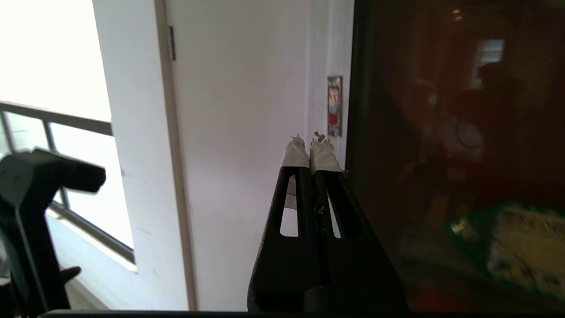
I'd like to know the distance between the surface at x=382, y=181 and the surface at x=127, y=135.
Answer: It's about 103 centimetres.
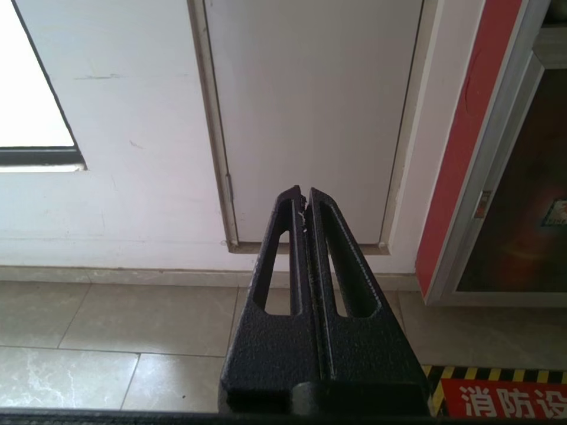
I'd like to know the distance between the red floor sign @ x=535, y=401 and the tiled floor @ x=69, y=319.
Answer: It's about 154 centimetres.
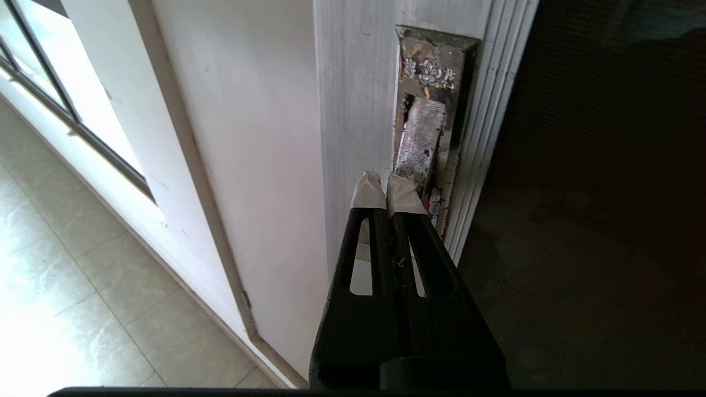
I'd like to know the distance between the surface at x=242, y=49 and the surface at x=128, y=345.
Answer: It's about 158 centimetres.
